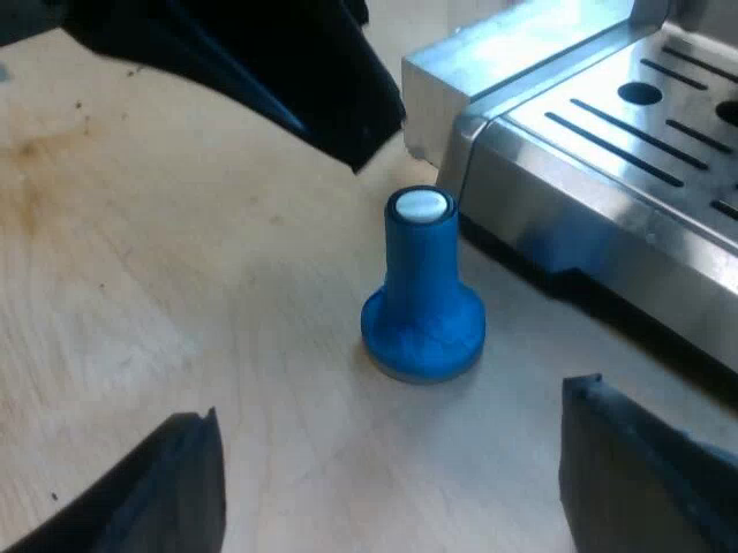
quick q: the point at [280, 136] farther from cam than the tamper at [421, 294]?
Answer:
yes
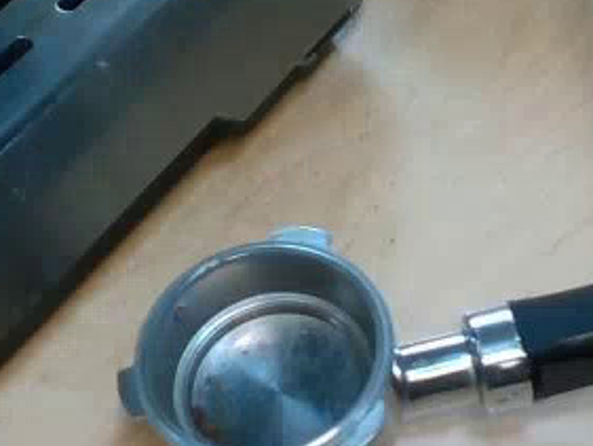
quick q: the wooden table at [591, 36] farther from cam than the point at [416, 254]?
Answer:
yes
